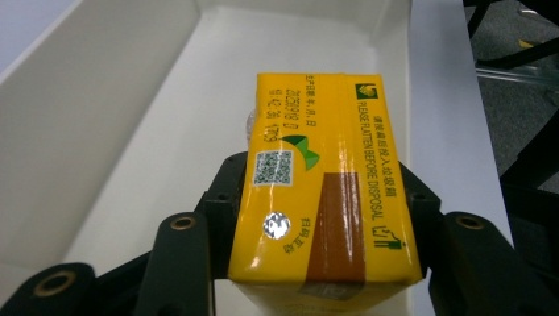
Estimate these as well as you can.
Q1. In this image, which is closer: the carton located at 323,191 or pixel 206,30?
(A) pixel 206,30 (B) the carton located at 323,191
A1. (B) the carton located at 323,191

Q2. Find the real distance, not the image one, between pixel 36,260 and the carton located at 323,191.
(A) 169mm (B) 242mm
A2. (A) 169mm

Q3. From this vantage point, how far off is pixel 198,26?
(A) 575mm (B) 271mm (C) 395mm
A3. (B) 271mm

